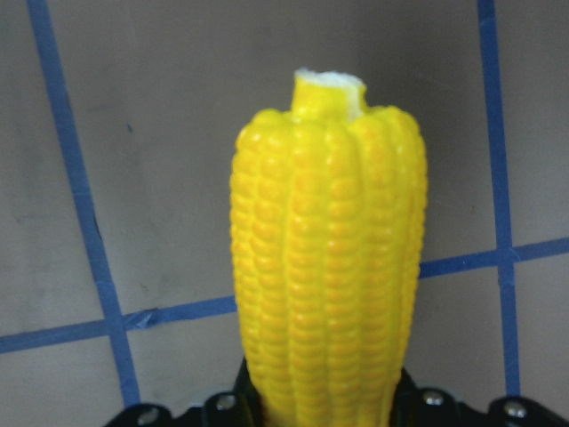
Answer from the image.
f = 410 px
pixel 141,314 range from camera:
9.3 inches
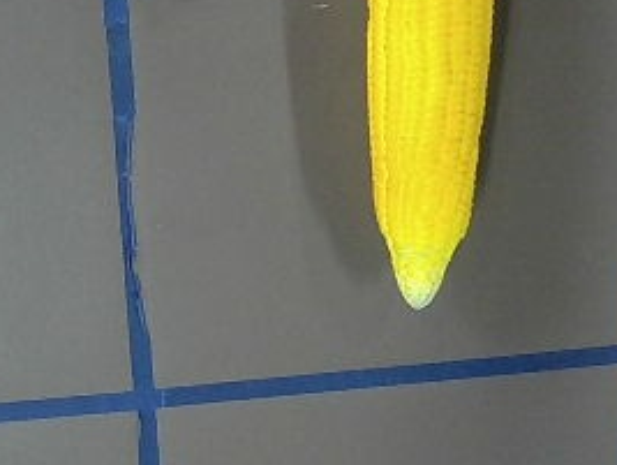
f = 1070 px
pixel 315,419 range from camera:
20.5 inches
